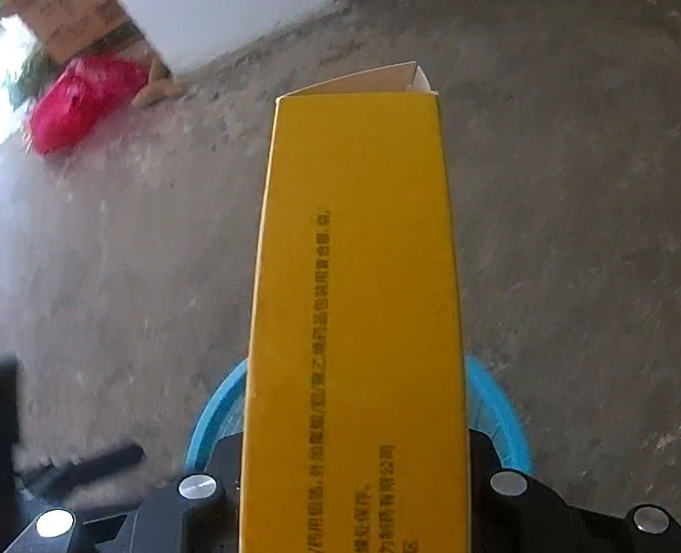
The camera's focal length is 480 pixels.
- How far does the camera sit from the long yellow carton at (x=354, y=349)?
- 6.7 cm.
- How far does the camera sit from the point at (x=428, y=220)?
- 7.5 cm.
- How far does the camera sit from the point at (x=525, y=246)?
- 58.1 cm.
